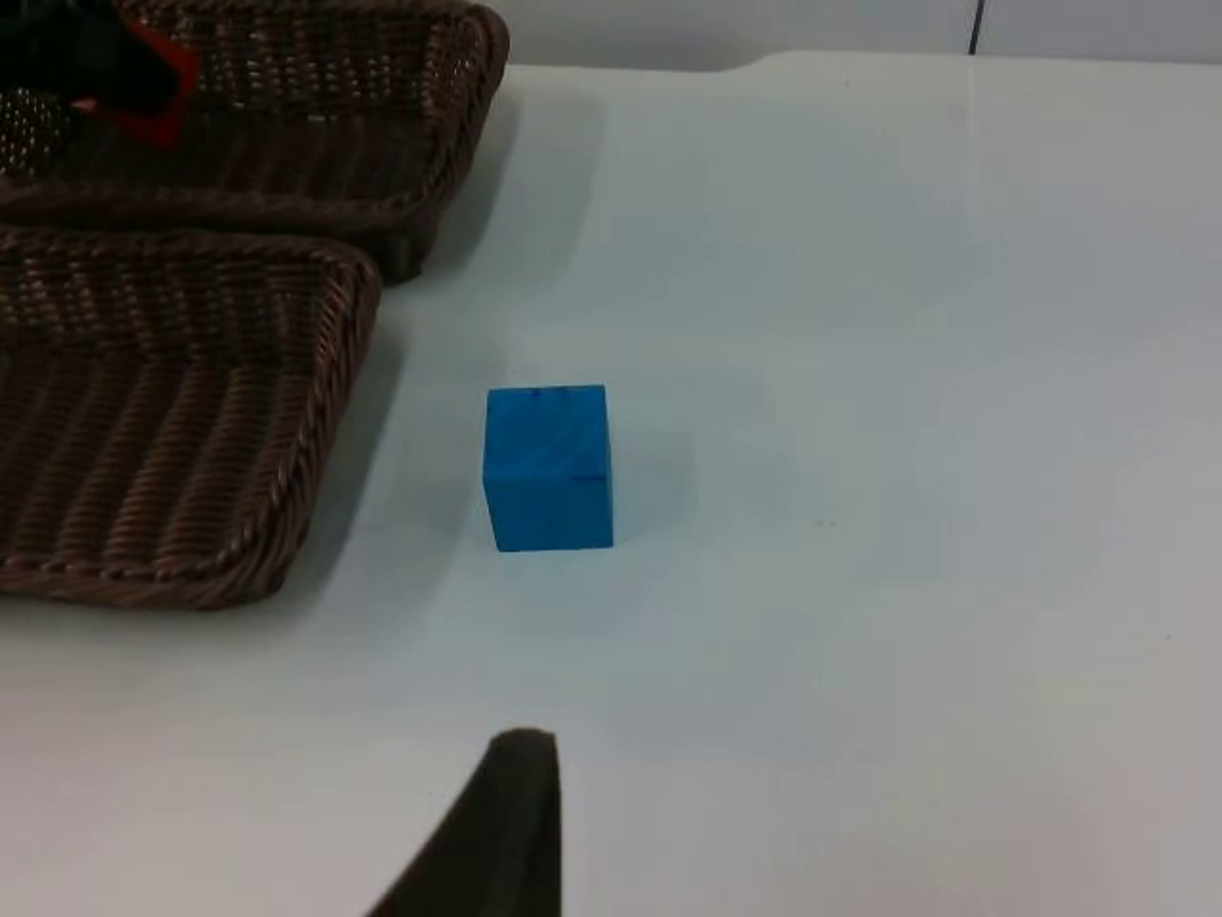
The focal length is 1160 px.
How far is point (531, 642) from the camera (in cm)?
45.7
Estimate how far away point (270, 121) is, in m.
0.669
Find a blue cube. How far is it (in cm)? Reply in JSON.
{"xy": [545, 438], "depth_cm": 46.1}
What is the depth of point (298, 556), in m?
0.490
